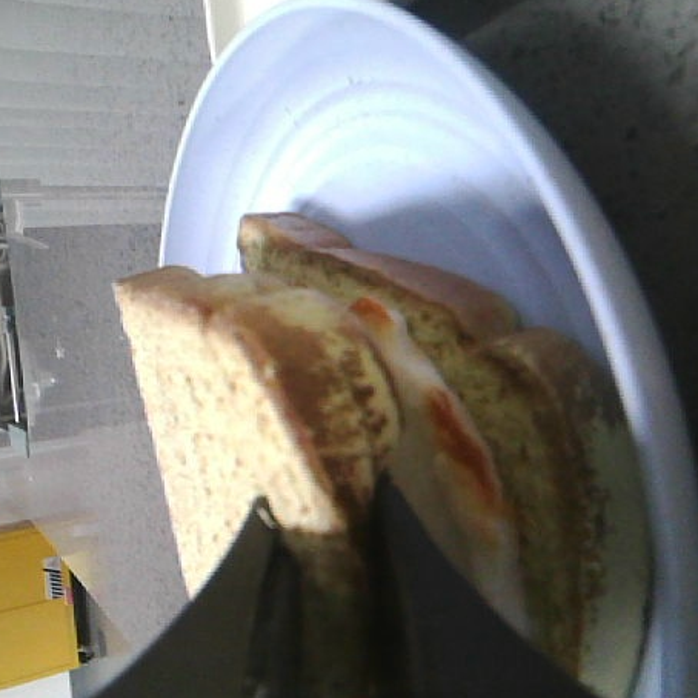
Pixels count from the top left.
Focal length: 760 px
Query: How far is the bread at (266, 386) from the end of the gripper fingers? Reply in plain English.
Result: The gap is 3.1 cm.
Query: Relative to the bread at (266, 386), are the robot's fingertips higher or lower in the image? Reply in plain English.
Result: The robot's fingertips are lower in the image.
